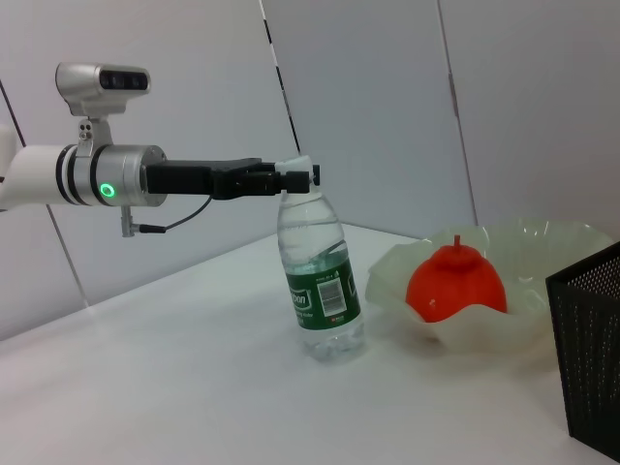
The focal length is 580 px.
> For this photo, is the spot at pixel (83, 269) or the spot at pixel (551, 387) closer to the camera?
The spot at pixel (551, 387)
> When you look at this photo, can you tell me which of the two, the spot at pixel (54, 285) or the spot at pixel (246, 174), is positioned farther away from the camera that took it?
The spot at pixel (54, 285)
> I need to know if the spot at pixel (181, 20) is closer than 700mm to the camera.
No
